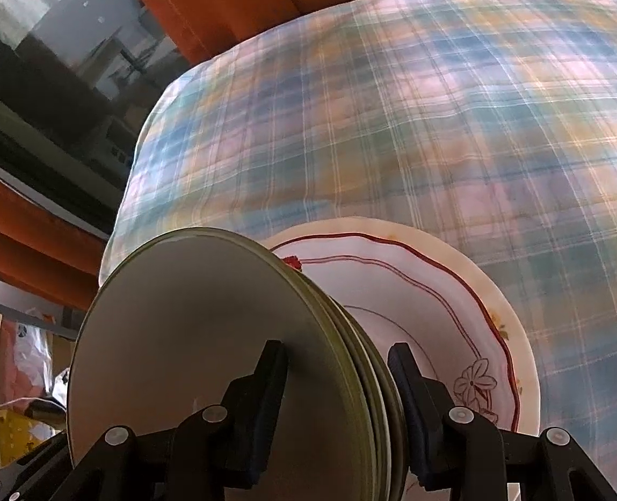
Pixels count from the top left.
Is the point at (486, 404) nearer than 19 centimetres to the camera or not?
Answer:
Yes.
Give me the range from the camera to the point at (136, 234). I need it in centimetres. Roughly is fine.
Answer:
It's 31 centimetres away.
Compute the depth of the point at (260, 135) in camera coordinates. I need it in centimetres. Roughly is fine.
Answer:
It's roughly 30 centimetres from the lens.
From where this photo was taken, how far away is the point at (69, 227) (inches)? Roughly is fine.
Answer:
Maybe 29 inches.
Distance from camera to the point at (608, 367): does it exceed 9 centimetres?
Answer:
Yes.
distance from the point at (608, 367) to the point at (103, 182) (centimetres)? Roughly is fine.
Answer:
Somewhere around 143 centimetres.
